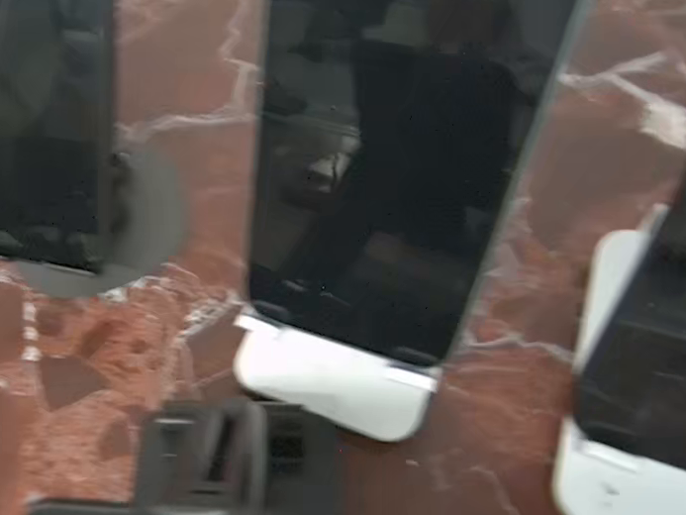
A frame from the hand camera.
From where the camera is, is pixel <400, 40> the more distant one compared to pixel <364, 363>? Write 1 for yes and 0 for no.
0
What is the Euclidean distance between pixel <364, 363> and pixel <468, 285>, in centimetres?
5.4 centimetres.
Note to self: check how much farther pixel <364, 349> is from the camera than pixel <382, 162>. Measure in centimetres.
3.5 centimetres.
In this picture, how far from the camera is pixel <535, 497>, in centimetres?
23.6 centimetres.
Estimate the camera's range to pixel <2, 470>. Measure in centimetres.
22.2 centimetres.
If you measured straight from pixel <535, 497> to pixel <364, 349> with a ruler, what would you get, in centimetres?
7.1 centimetres.
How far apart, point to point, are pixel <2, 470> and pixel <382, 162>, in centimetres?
16.8 centimetres.
